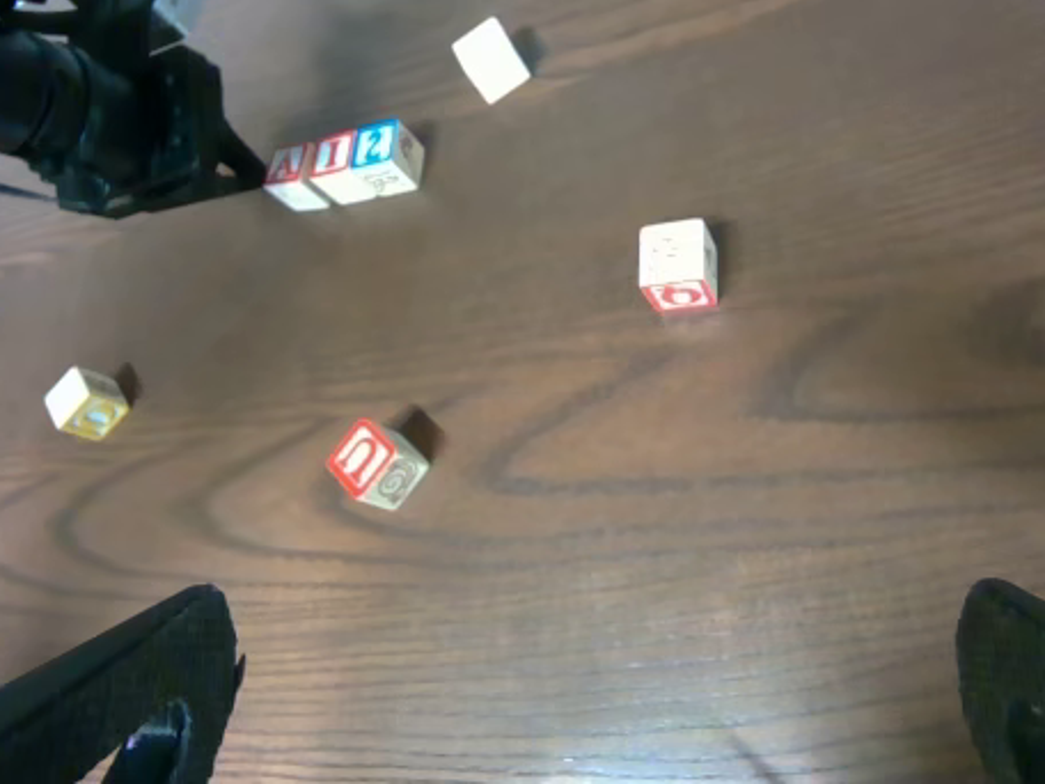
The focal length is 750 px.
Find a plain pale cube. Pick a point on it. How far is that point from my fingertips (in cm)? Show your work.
Where the fingertips would meet: pixel (583, 641), depth ~ 9.5 cm
Plain pale cube: pixel (491, 63), depth ~ 43.1 cm
Ahead = object depth - fingertip depth = 43.1 - 9.5 = 33.6 cm
Right of the fingertips ~ -5.4 cm
Down from the fingertips ~ -21.2 cm
Distance = sqrt(ahead**2 + right**2 + down**2) = sqrt(33.6**2 + (-5.4)**2 + (-21.2)**2) = 40.1 cm
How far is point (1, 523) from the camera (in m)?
0.482
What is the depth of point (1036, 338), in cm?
29.1
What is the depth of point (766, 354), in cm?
33.0
